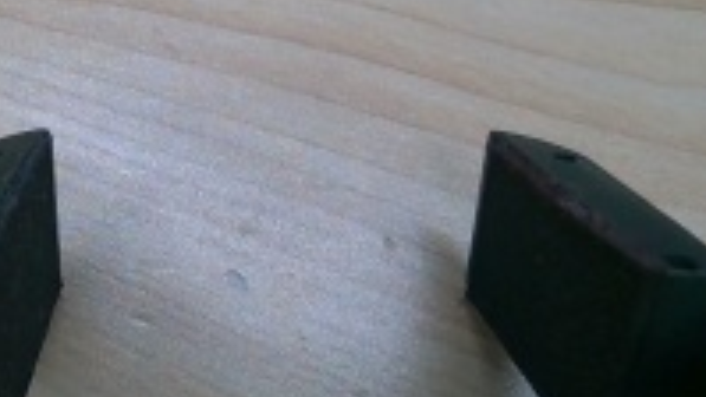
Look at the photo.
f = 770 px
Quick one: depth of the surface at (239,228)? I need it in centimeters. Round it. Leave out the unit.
12
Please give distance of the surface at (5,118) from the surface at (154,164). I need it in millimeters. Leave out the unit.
28
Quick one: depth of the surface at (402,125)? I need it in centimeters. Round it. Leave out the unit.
14
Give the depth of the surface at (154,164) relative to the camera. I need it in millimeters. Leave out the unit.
127
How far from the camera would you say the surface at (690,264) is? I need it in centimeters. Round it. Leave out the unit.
8
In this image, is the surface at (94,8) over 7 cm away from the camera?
yep
